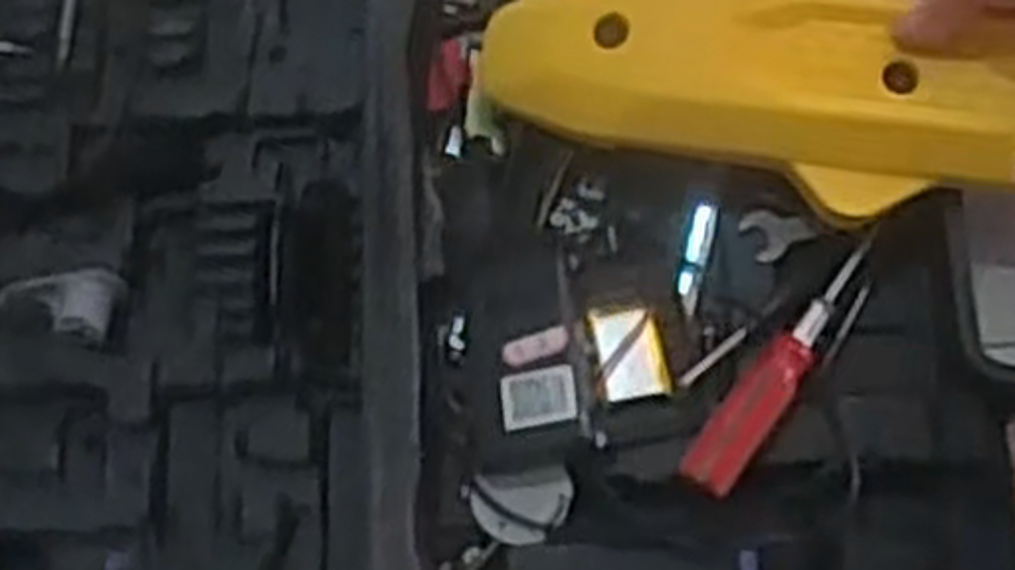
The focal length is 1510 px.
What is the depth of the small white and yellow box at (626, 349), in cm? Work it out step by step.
Endpoints: (624, 309), (637, 400)
Actual size ~ 4.5 cm
Apparent size = sqrt((637 - 624)**2 + (400 - 309)**2) = 92 px
Distance from the camera = focal length * actual size / apparent size = 1510 * 4.5 / 92 = 73.9 cm
